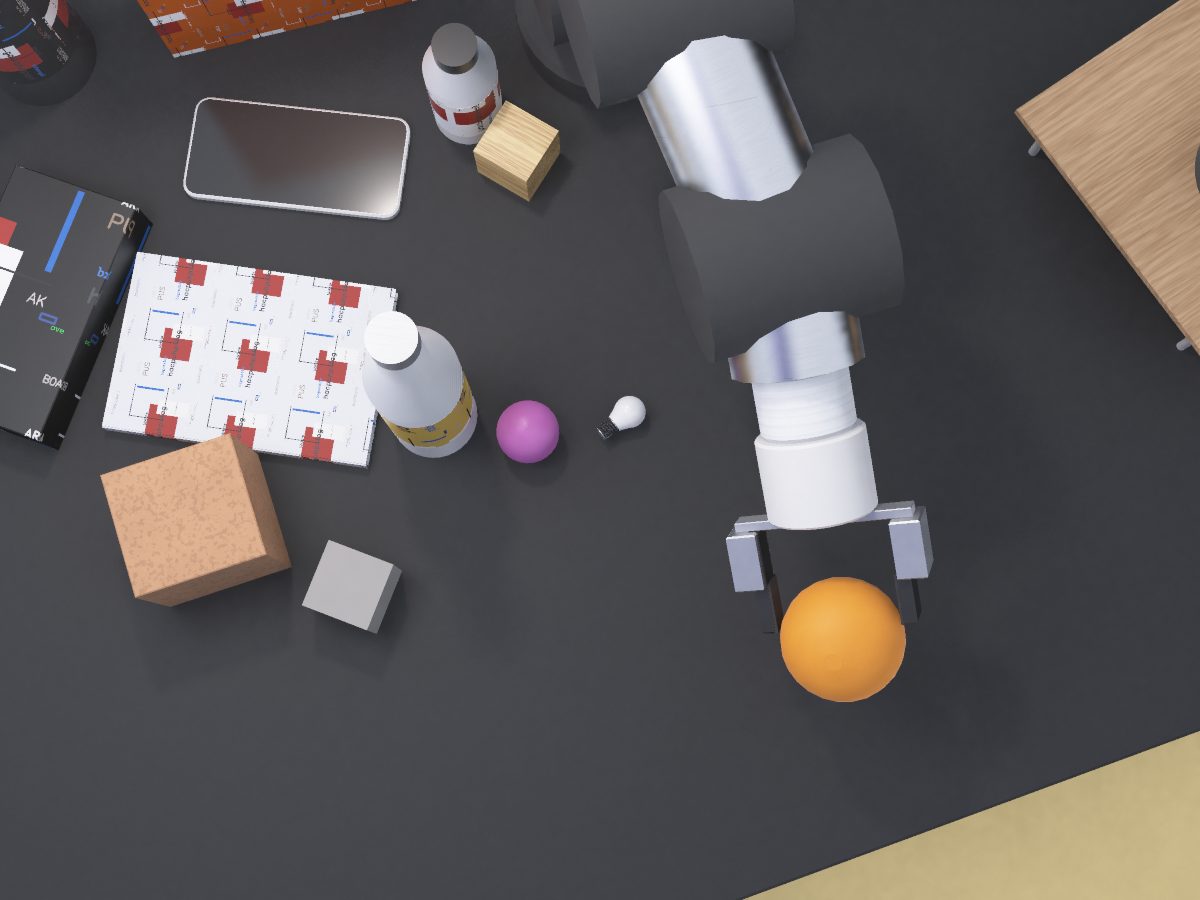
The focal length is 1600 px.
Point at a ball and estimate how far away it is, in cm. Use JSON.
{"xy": [527, 431], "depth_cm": 106.9}
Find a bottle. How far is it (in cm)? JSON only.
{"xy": [461, 83], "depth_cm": 105.5}
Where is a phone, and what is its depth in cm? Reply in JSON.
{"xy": [297, 158], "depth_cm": 113.6}
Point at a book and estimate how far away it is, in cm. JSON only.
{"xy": [246, 359], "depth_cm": 110.8}
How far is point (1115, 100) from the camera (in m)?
1.085
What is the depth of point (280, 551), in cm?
107.0
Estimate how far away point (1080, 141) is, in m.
1.081
